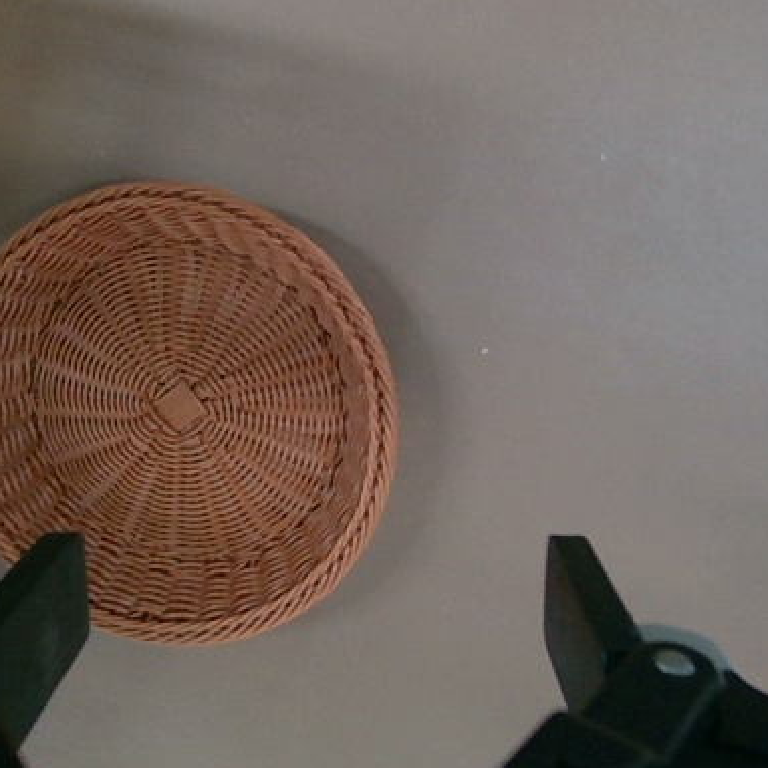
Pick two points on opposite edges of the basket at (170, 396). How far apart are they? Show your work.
Actual size: about 28.8 cm
Edges: (170, 186), (170, 642)
Size in pixels = 642 - 186 = 456 px
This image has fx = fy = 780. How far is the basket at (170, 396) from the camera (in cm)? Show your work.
Distance = focal length * actual size / size in pixels = 780 * 28.8 / 456 = 49.3 cm
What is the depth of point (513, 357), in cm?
50.5
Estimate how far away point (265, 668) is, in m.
0.552
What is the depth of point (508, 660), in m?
0.530
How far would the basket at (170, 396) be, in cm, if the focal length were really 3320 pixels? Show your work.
Distance = focal length * actual size / size in pixels = 3320 * 28.8 / 456 = 209.7 cm
